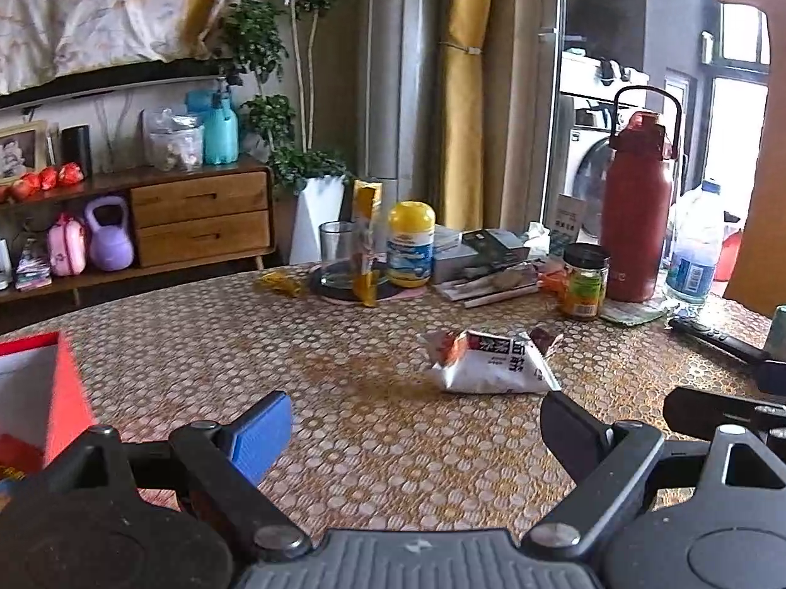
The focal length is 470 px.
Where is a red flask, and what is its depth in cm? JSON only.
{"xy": [641, 174], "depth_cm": 56.1}
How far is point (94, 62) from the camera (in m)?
1.22
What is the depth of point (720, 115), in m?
2.13
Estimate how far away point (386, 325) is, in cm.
54.1
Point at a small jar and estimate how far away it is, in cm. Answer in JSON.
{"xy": [585, 259], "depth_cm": 54.1}
